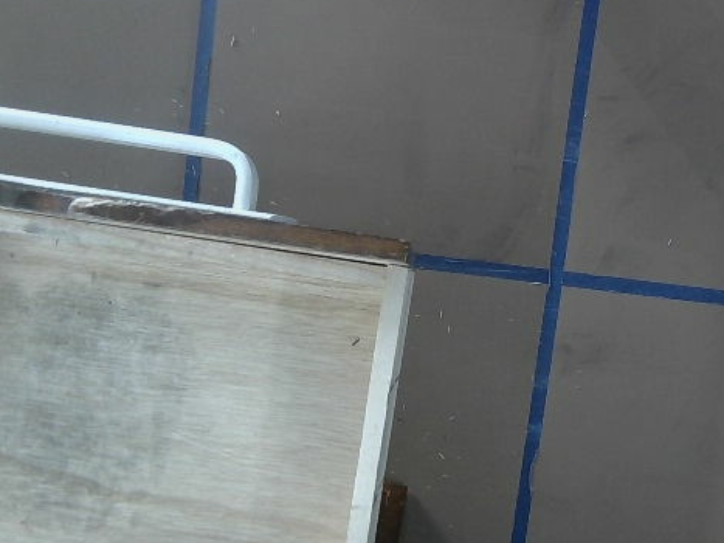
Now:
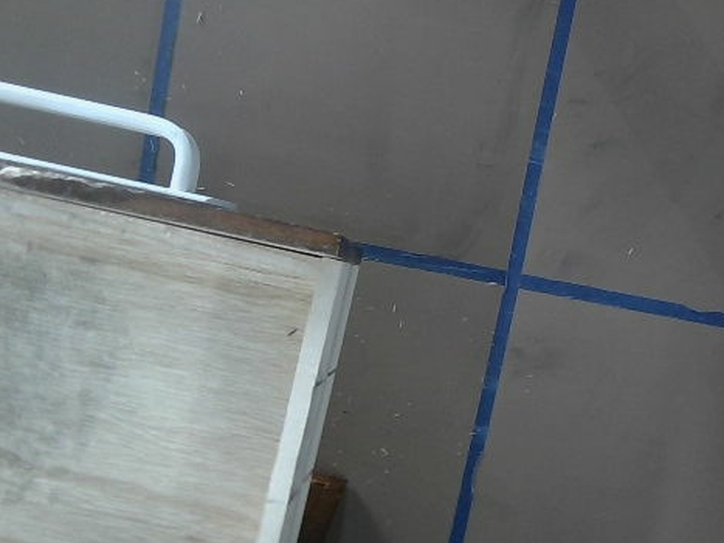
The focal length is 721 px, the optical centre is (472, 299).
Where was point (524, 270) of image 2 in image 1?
[566, 267]
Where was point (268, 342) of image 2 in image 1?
[334, 353]
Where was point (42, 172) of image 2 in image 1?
[114, 201]
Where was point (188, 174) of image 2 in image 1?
[250, 193]
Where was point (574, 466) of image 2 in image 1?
[628, 457]
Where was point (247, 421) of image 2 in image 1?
[318, 432]
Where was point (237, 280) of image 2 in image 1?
[300, 294]
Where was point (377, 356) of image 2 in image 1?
[427, 362]
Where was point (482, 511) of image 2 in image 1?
[541, 508]
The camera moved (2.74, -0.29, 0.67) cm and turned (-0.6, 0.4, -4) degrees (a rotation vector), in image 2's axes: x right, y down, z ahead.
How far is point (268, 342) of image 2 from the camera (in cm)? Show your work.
In image 1: (334, 353)
Lens distortion: small
With the camera's turn undone = (334, 353) rotated by (0.6, -0.4, 4) degrees = (326, 336)
Parallax in x = 326 - 268 = 58 px
Pixels from centre = 326 - 472 = -146 px
Depth = (focal length * move right - pixels from centre * move ahead) / parallax = (721 * 2.74 - (-146) * 0.67) / 58 = (1975.54 - (-97.82)) / 58 = 2073.36 / 58 = 35.7 cm
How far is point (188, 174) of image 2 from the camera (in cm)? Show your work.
In image 1: (250, 193)
Lens distortion: small
With the camera's turn undone = (250, 193) rotated by (0.6, -0.4, 4) degrees = (252, 170)
Parallax in x = 252 - 188 = 64 px
Pixels from centre = 252 - 472 = -220 px
Depth = (focal length * move right - pixels from centre * move ahead) / parallax = (721 * 2.74 - (-220) * 0.67) / 64 = (1975.54 - (-147.4)) / 64 = 2122.94 / 64 = 33.2 cm
